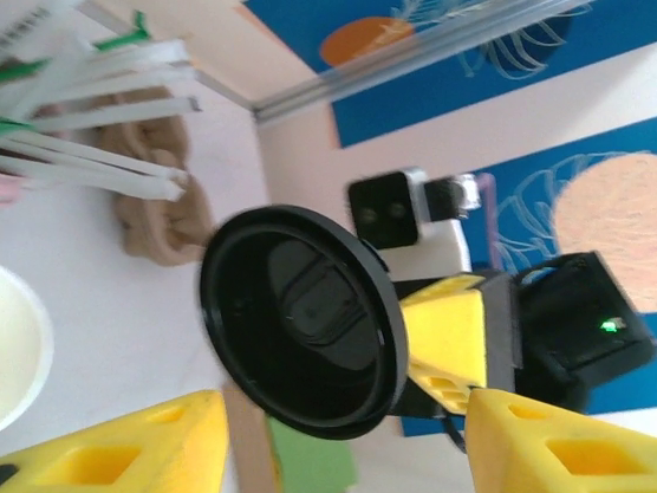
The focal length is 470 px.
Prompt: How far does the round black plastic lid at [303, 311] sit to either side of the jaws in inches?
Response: Left by 0.6 in.

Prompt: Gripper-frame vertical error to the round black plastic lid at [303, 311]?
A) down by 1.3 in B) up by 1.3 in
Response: A)

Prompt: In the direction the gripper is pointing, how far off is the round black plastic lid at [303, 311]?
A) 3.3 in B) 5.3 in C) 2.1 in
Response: A)

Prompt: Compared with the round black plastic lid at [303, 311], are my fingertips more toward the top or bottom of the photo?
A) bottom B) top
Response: A)

